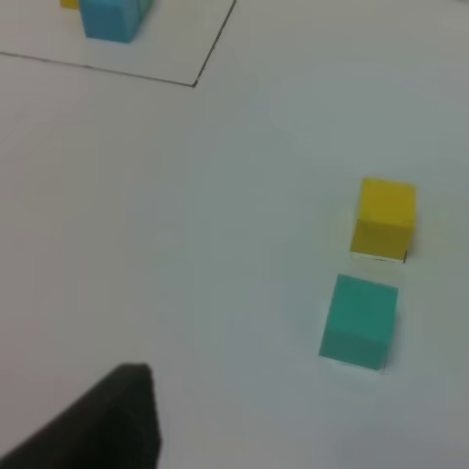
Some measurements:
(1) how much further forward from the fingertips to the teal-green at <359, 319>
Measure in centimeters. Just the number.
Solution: 21.3
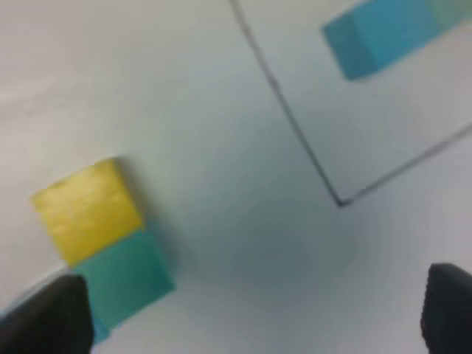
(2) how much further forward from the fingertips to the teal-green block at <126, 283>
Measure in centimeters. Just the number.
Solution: 8.9
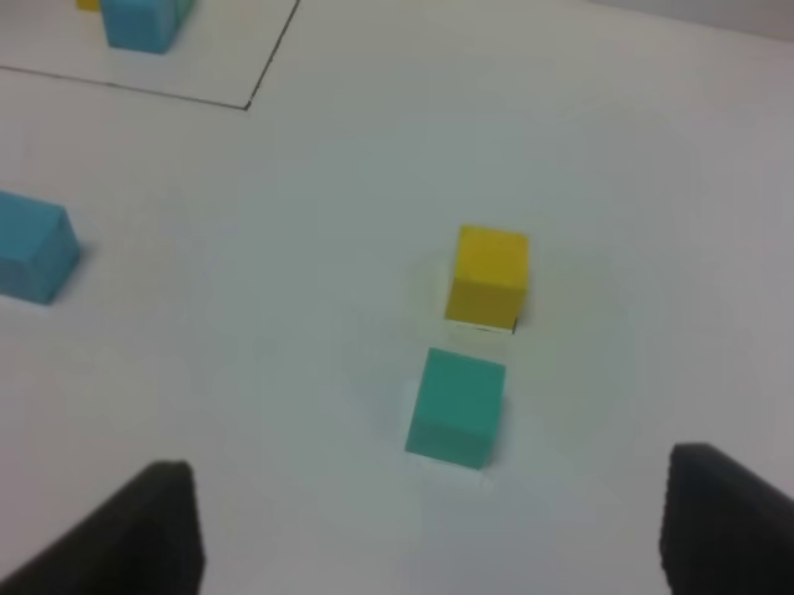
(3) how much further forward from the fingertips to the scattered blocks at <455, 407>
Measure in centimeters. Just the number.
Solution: 21.1
